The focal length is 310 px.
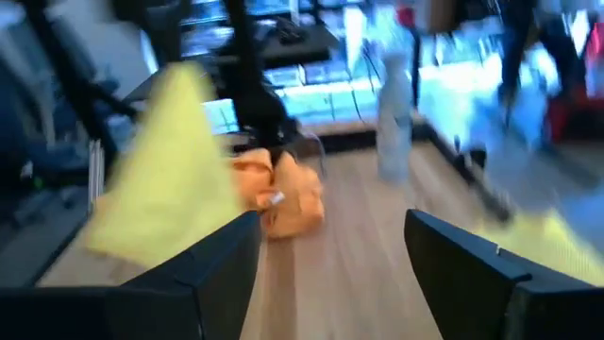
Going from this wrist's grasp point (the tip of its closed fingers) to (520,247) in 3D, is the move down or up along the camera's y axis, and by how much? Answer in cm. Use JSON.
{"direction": "down", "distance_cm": 6.5}

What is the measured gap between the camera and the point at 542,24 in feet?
7.244

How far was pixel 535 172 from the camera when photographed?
78.58 inches

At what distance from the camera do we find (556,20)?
2.153 m

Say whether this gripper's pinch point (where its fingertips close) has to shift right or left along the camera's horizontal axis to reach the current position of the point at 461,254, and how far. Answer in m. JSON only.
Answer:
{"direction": "right", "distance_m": 0.027}

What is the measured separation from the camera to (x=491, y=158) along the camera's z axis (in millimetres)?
2196

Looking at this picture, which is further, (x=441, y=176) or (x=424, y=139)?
(x=424, y=139)

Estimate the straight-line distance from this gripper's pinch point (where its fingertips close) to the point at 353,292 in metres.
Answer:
0.334

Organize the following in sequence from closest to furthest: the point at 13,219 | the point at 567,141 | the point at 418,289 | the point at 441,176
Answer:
1. the point at 418,289
2. the point at 441,176
3. the point at 13,219
4. the point at 567,141

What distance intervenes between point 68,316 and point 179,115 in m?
0.195

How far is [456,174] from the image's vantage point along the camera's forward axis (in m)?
0.602

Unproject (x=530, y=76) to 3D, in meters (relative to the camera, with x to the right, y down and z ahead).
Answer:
(1.838, -0.783, 2.494)

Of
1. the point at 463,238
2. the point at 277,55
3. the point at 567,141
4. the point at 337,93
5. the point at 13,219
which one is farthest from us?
the point at 337,93

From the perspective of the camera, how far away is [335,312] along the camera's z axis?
1.268ft

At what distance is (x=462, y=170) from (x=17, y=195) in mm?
1033

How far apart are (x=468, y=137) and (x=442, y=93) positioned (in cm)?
92.5

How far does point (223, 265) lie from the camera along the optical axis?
0.070 metres

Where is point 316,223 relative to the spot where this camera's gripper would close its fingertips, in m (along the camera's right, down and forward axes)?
(0.004, 0.067, 0.392)

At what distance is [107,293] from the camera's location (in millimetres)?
36

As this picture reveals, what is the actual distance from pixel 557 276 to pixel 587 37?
2901 mm

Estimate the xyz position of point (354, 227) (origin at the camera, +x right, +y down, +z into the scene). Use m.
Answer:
(0.078, 0.093, 0.511)

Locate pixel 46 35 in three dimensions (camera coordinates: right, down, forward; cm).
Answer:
(-46.6, -24.2, 54.0)

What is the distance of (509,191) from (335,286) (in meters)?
1.891

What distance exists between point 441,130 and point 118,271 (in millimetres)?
713

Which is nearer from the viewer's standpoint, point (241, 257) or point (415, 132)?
point (241, 257)

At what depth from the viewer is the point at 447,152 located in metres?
0.652

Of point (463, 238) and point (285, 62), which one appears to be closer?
point (463, 238)
